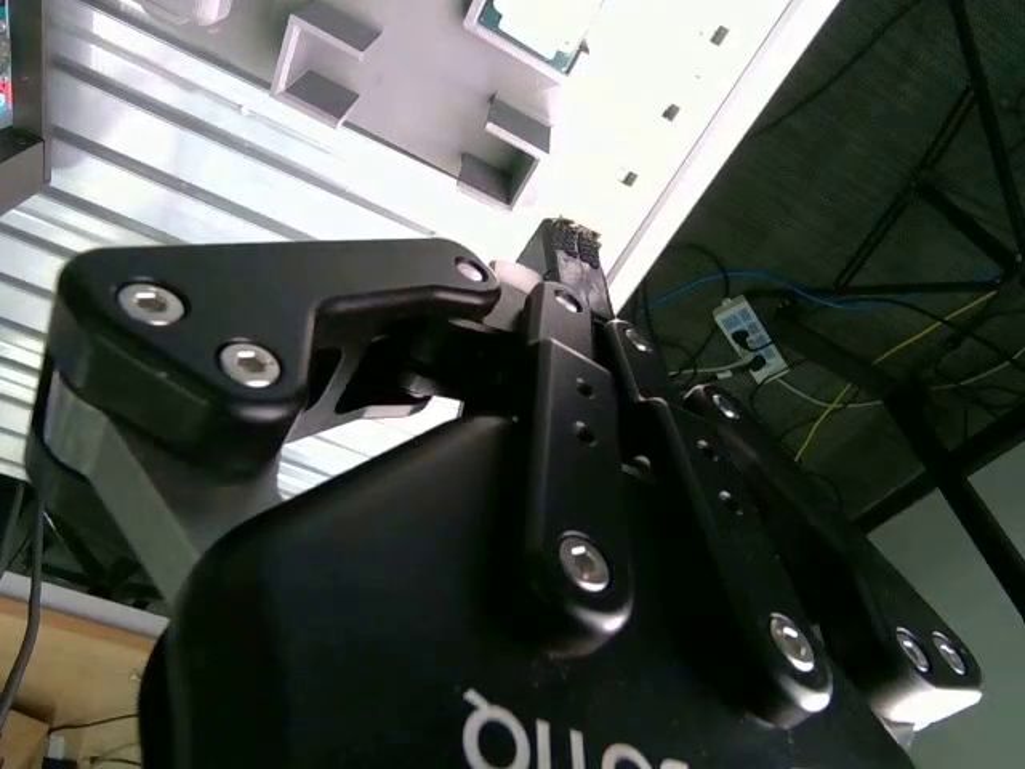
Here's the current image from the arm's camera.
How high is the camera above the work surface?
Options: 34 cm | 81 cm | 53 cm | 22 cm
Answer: 34 cm
